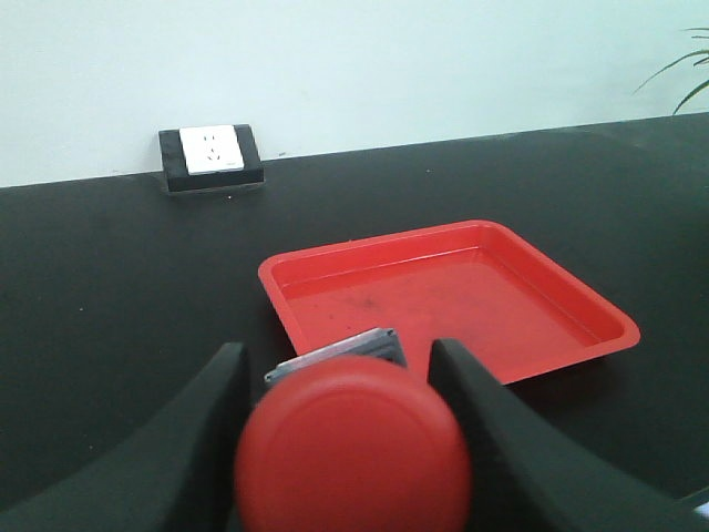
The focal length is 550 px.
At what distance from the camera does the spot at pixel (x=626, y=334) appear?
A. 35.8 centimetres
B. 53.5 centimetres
B
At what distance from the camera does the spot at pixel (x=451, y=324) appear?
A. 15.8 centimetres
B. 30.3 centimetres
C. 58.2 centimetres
C
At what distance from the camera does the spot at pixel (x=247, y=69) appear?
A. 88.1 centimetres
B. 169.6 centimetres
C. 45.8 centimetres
A
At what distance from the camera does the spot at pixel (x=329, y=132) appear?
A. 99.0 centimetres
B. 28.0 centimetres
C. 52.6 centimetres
A
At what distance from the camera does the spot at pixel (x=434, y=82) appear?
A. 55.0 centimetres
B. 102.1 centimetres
B
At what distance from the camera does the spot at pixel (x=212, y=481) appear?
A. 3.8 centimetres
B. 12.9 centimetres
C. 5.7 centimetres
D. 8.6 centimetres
D
